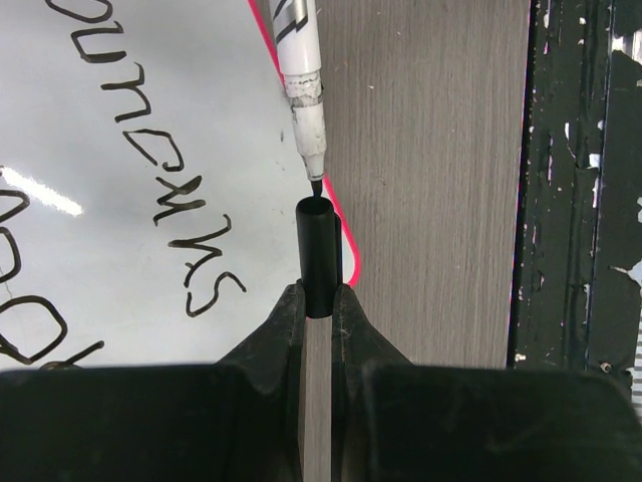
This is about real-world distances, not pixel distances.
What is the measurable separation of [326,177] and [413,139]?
81 millimetres

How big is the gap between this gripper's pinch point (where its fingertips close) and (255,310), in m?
0.144

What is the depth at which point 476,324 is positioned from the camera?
14.79 inches

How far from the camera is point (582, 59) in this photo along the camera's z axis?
0.354 meters

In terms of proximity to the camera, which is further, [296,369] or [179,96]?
[179,96]

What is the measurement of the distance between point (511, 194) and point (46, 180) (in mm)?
335

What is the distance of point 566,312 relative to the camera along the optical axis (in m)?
0.368

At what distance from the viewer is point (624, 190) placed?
357 mm

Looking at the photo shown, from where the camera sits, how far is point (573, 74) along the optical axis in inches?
13.98

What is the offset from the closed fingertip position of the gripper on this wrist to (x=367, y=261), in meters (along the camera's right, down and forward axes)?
(0.042, -0.001, 0.228)

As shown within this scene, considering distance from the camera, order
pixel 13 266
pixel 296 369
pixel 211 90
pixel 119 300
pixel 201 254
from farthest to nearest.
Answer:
pixel 211 90, pixel 201 254, pixel 119 300, pixel 13 266, pixel 296 369

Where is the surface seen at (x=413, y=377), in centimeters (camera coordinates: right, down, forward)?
(0.7, 1.1, 3.4)

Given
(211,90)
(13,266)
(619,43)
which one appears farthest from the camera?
(619,43)

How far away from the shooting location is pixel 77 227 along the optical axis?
0.744 ft

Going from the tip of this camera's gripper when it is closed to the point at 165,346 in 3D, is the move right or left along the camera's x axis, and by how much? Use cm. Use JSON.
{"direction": "left", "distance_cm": 8.6}

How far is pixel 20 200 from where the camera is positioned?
213mm

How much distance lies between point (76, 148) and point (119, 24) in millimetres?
87

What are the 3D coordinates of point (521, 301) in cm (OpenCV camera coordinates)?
(17.3, 5.2, 37.1)

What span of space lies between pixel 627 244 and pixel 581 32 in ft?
0.590

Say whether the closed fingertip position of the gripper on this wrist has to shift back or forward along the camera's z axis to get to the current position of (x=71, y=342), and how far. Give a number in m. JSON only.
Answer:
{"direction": "forward", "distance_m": 0.065}

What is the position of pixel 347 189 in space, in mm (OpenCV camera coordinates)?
(23, -44, 373)

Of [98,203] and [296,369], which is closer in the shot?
[296,369]

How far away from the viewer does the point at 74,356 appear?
0.703 feet

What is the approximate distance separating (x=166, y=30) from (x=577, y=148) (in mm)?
330

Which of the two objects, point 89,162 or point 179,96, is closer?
point 89,162

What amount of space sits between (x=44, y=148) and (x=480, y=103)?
1.041ft

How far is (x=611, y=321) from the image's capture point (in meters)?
0.365
